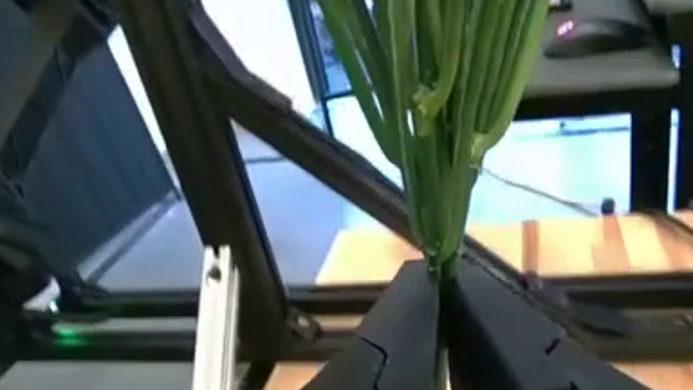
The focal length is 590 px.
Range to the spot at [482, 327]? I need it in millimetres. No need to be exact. 76 mm
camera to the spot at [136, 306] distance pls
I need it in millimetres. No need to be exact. 536 mm
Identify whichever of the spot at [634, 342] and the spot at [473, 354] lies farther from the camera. The spot at [634, 342]
